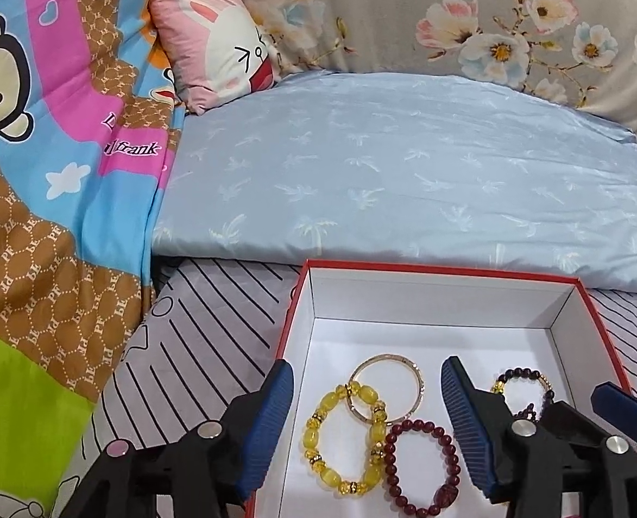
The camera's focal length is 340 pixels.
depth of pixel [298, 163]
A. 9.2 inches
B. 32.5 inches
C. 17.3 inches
C

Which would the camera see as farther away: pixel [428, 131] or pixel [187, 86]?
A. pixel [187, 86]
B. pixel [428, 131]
A

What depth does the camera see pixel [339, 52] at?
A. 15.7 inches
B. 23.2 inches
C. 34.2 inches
C

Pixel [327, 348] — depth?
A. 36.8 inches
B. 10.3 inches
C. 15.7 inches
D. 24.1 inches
B

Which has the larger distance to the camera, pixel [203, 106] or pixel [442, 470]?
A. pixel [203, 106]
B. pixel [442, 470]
A

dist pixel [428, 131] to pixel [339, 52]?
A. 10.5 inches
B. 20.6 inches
B

